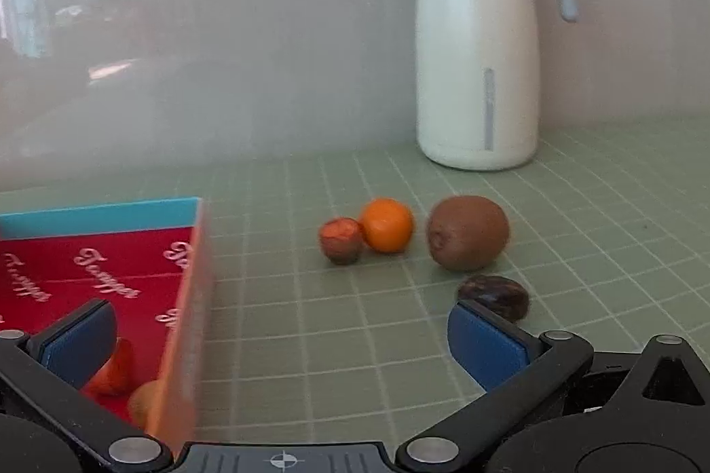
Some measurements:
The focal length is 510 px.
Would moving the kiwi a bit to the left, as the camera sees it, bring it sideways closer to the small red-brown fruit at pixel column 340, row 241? Yes.
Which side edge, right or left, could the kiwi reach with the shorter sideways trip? Right.
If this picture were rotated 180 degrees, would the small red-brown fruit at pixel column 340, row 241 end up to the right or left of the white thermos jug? Right.
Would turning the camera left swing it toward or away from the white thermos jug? Away from.
